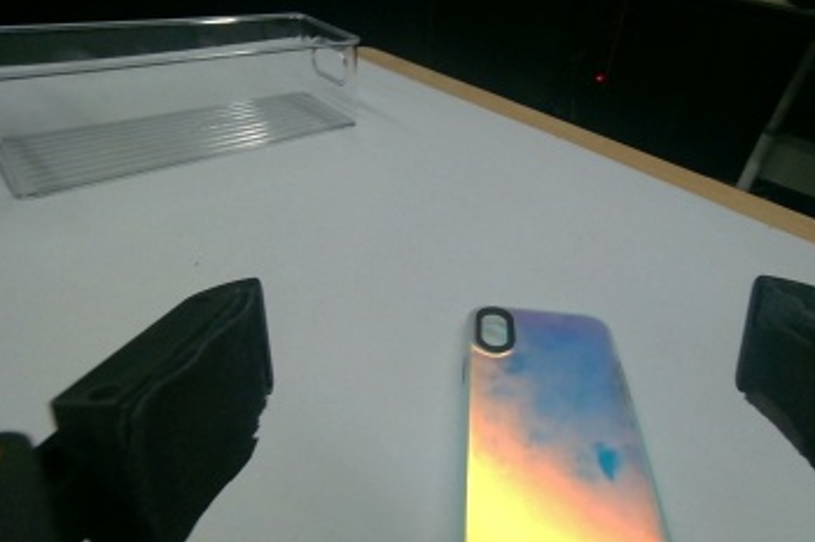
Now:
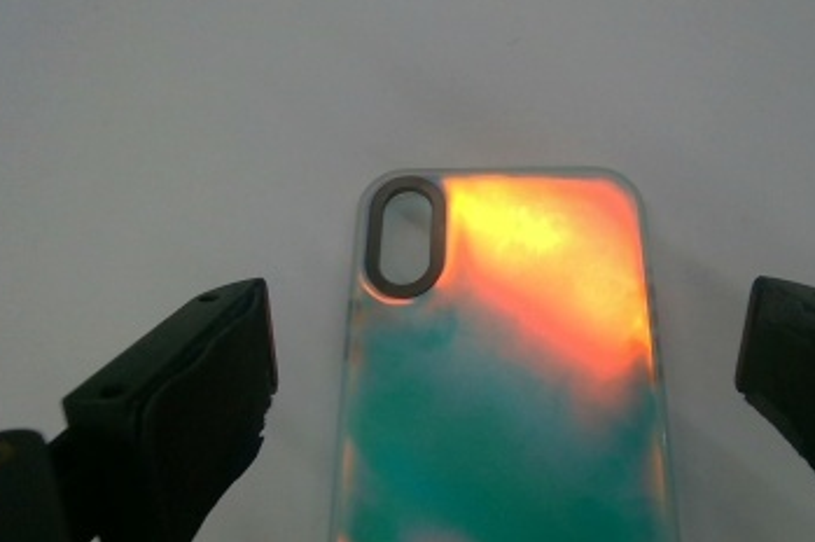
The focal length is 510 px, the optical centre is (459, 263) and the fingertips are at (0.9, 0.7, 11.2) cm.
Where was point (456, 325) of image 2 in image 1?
[527, 368]
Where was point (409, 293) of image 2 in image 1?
[500, 349]
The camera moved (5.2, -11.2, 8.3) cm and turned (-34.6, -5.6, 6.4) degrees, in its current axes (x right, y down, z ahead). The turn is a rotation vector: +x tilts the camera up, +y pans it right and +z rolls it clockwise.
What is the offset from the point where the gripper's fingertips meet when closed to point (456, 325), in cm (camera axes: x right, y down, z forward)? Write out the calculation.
Match in image 1: (527, 368)
Lens distortion: small
Without the rotation = (527, 368) rotated by (34.6, 5.6, -6.4) degrees = (580, 34)
Disparity in y = 34 - 325 = -291 px
Pixels from centre = 34 - 263 = -229 px
Depth = (focal length * move down - pixels from centre * move ahead) / disparity = (510 * (-11.2) - (-229) * 8.3) / (-291) = (-5712 - (-1900.7)) / (-291) = -3811.3 / (-291) = 13.1 cm
Right of the camera = (x - centre x) * depth / focal length = (456 - 459) * 13.1 / 510 = -0.1 cm
Down from the camera = (y - centre y) * depth / focal length = (325 - 263) * 13.1 / 510 = 1.6 cm
Offset = (right, down, depth) - fingertips = (-0.1, 1.6, 13.1) - (0.9, 0.7, 11.2) = (-1.0, 0.9, 1.9) cm
Is that point where the fingertips would close? maybe
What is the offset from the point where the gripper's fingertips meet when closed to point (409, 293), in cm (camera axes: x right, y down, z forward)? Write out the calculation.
Match in image 1: (500, 349)
Lens distortion: small
Without the rotation = (500, 349) rotated by (34.6, 5.6, -6.4) degrees = (550, 15)
Disparity in y = 15 - 293 = -278 px
Pixels from centre = 15 - 263 = -248 px
Depth = (focal length * move down - pixels from centre * move ahead) / disparity = (510 * (-11.2) - (-248) * 8.3) / (-278) = (-5712 - (-2058.4)) / (-278) = -3653.6 / (-278) = 13.1 cm
Right of the camera = (x - centre x) * depth / focal length = (409 - 459) * 13.1 / 510 = -1.3 cm
Down from the camera = (y - centre y) * depth / focal length = (293 - 263) * 13.1 / 510 = 0.8 cm
Offset = (right, down, depth) - fingertips = (-1.3, 0.8, 13.1) - (0.9, 0.7, 11.2) = (-2.2, 0.1, 1.9) cm
Is that point where the fingertips would close? no
